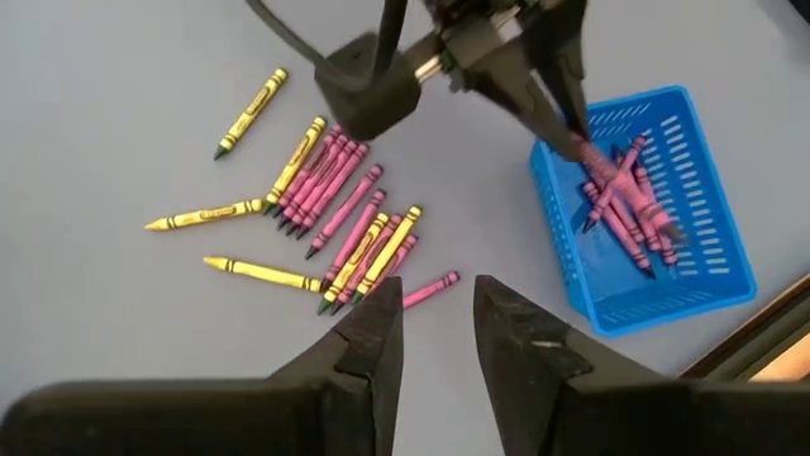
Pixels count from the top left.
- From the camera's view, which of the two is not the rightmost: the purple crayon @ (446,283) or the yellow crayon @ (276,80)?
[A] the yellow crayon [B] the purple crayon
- A
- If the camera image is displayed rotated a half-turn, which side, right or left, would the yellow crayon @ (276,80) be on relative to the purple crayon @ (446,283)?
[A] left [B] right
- B
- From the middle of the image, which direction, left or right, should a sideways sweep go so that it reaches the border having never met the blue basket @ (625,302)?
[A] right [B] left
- B
